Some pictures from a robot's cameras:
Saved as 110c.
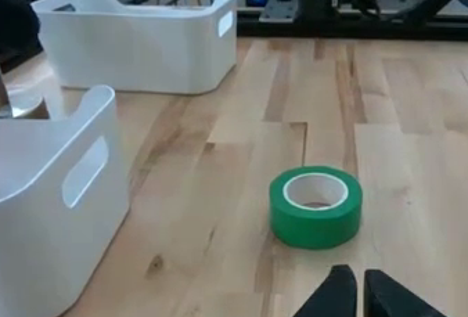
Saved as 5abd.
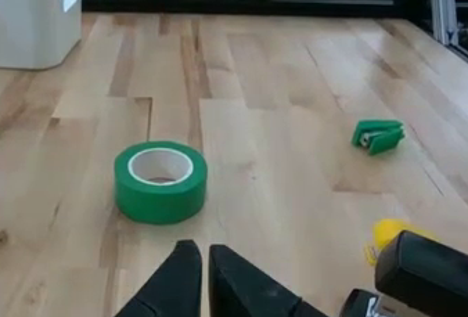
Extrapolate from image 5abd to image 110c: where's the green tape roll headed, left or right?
Right.
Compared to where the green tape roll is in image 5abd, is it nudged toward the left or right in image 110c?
Right.
